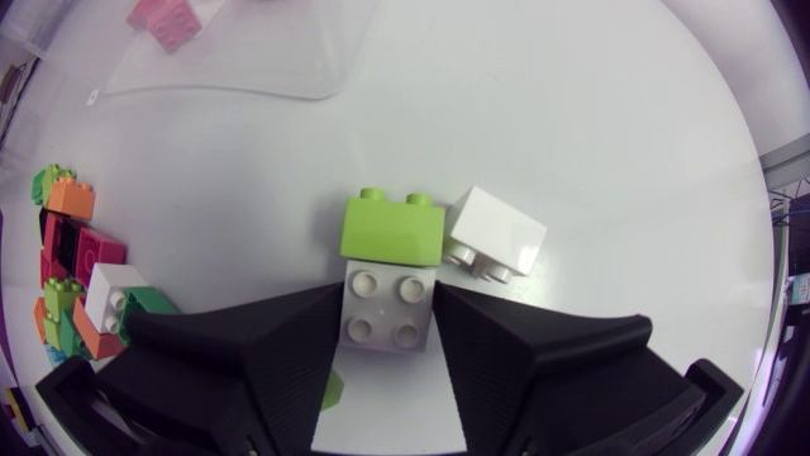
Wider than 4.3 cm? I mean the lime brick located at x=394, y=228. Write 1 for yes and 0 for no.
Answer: 0
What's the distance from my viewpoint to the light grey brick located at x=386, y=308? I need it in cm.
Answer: approx. 11.2 cm
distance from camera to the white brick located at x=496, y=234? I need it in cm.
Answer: approx. 9.0 cm
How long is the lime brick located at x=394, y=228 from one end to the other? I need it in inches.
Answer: approx. 1.2 in
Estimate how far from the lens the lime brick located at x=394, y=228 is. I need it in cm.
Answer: approx. 8.9 cm
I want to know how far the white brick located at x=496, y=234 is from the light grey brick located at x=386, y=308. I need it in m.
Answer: approx. 0.053 m
